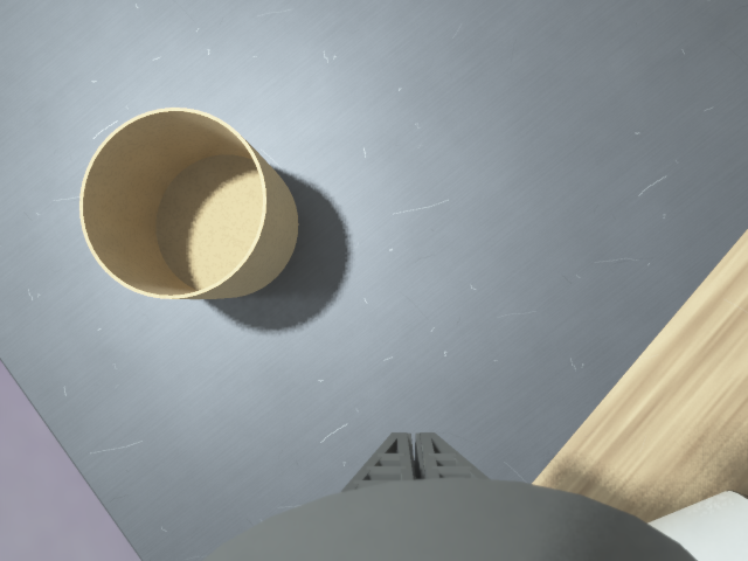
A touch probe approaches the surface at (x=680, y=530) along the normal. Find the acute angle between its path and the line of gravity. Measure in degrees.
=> roughly 82°
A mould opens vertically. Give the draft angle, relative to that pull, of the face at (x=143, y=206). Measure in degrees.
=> roughly 2°
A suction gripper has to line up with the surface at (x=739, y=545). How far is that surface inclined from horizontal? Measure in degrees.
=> roughly 59°
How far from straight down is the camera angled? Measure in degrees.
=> roughly 5°
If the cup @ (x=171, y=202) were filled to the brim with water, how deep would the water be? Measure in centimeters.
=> roughly 5.9 cm
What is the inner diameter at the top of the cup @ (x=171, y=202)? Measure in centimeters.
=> roughly 6.8 cm
